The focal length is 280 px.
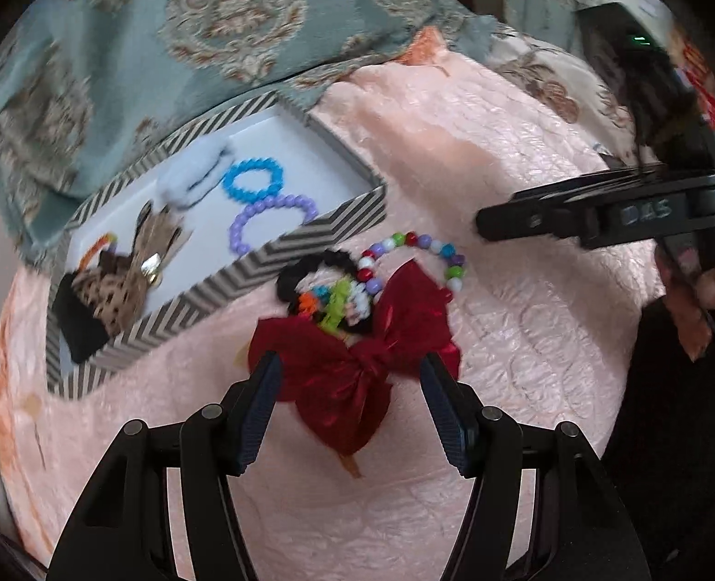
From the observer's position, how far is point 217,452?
6.1cm

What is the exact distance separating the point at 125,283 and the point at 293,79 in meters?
0.346

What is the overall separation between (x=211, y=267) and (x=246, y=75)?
11.43 inches

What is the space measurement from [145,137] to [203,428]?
15.56 inches

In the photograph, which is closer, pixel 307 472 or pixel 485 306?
pixel 307 472

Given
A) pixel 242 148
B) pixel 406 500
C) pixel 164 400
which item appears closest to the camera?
pixel 406 500

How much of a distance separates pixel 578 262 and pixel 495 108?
0.245 m

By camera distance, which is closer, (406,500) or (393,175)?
(406,500)

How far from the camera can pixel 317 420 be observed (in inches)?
5.28

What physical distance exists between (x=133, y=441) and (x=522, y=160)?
0.338 metres

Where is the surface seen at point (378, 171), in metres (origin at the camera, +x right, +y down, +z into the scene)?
(0.019, -0.104, 0.233)

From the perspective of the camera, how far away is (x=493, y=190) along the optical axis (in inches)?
8.15

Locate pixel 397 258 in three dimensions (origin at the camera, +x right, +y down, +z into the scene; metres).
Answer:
(0.027, -0.021, 0.186)

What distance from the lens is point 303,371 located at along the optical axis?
0.460ft

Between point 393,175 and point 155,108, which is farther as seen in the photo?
point 155,108

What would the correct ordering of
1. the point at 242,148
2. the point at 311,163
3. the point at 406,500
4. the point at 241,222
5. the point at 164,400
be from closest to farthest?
the point at 406,500 < the point at 164,400 < the point at 241,222 < the point at 311,163 < the point at 242,148

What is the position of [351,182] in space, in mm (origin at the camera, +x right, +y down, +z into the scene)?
(-5, -85, 211)

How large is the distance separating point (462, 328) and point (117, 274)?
268mm

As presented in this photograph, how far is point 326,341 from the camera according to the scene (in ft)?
0.465

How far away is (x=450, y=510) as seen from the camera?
110 millimetres

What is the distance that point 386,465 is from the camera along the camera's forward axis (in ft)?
0.415

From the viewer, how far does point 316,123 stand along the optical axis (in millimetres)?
222

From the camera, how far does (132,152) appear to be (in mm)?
260
